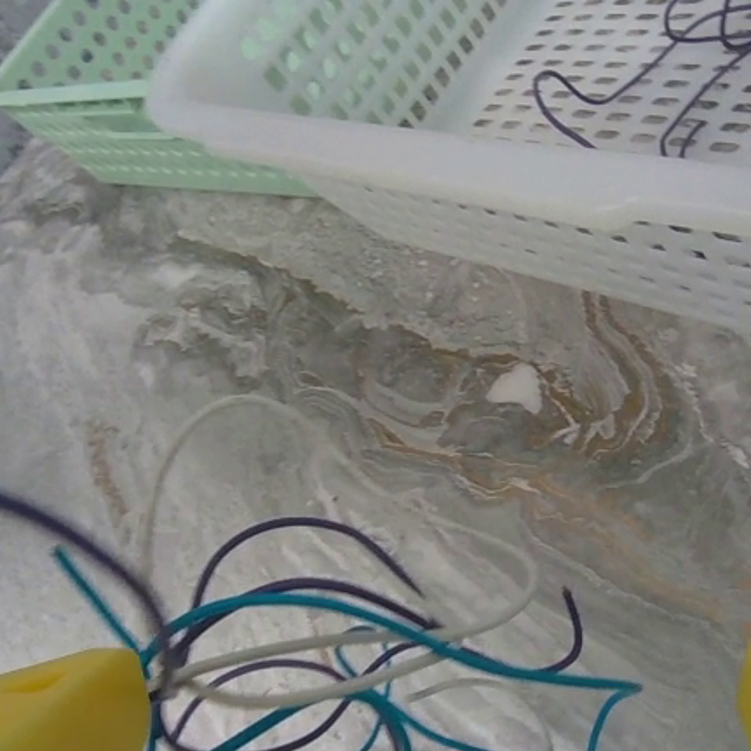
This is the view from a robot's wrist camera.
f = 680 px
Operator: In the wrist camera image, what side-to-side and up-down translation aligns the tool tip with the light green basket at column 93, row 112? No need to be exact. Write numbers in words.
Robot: one hundred seventy millimetres left / sixty-seven millimetres up
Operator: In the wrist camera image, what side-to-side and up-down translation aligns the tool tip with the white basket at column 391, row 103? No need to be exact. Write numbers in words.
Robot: nineteen millimetres left / seventy millimetres up
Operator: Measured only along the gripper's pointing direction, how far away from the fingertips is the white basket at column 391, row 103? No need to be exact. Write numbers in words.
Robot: two hundred fifty-seven millimetres
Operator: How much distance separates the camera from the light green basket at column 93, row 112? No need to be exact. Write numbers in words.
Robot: three hundred thirty-seven millimetres
